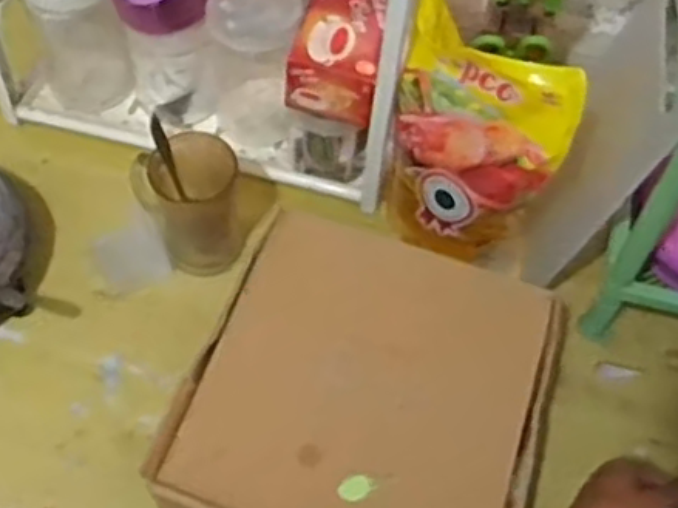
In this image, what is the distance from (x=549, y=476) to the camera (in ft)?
2.724

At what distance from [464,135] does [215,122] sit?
31.9 cm

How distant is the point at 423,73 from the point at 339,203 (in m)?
0.206

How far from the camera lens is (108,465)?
798 millimetres

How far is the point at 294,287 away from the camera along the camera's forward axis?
0.797 meters

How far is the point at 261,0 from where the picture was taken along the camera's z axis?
2.694 feet

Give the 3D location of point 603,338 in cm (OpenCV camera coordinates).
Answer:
(24.9, 7.6, 87.0)

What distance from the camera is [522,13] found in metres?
0.822

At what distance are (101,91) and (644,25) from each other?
0.561m

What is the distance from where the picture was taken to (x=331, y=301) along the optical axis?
792 millimetres

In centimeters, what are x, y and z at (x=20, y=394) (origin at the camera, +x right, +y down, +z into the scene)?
(-28.0, 11.9, 84.0)

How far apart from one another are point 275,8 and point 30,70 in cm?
28.8

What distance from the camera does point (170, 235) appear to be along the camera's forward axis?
87.4cm

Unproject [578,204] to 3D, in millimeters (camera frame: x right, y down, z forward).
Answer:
(222, -48, 839)

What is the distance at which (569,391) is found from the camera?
2.785 feet

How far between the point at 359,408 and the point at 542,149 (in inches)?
9.96

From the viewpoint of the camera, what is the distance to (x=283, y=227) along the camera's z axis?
81.8cm

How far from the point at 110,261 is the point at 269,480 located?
0.280m
